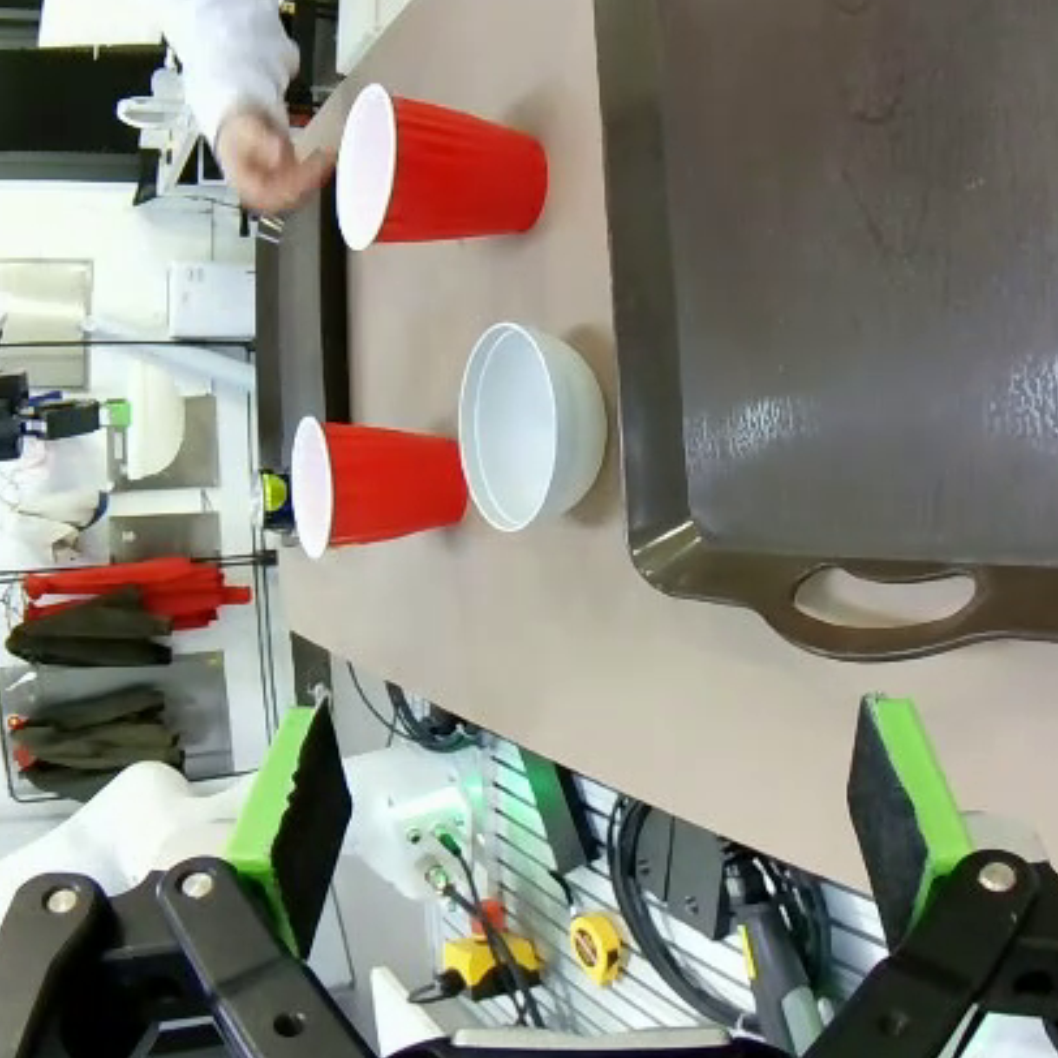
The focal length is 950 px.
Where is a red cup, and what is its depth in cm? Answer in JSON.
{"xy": [428, 175], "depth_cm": 49.9}
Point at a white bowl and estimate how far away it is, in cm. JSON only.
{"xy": [561, 452], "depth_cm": 46.3}
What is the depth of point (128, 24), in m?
2.75
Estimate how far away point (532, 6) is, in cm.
55.7
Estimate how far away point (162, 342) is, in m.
3.94
